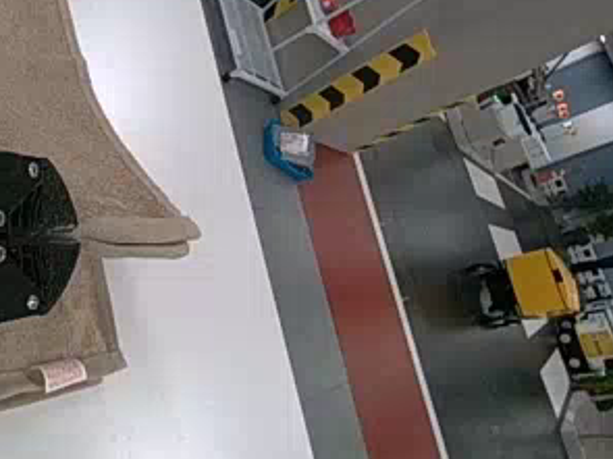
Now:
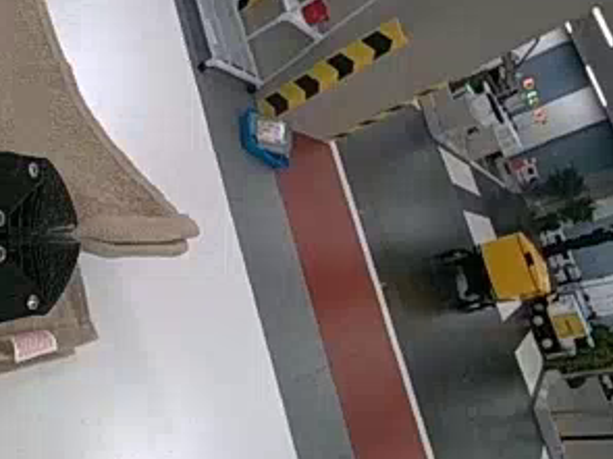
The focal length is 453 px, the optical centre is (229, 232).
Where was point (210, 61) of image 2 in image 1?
[235, 71]
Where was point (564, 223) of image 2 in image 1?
[594, 238]
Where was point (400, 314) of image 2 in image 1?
[421, 329]
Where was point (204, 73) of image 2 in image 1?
[228, 84]
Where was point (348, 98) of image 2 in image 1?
[372, 110]
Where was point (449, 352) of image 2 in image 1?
[472, 369]
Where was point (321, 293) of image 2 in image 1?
[341, 307]
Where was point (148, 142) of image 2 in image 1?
[179, 167]
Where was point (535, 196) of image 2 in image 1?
[563, 209]
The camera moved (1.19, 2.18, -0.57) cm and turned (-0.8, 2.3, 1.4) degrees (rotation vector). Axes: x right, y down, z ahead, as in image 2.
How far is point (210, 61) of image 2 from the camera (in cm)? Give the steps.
In image 1: (235, 71)
Lens distortion: small
Without the rotation = (235, 71) rotated by (0.8, -2.3, -1.4) degrees = (213, 64)
Parallax in x = 213 − 210 = 3 px, too small to triangulate
Estimated depth ≈ 211.7 cm
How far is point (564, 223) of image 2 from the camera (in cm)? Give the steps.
In image 1: (594, 238)
Lens distortion: small
Without the rotation = (594, 238) rotated by (0.8, -2.3, -1.4) degrees = (565, 223)
Parallax in x = 565 − 564 = 1 px, too small to triangulate
Estimated depth ≈ 1262.8 cm
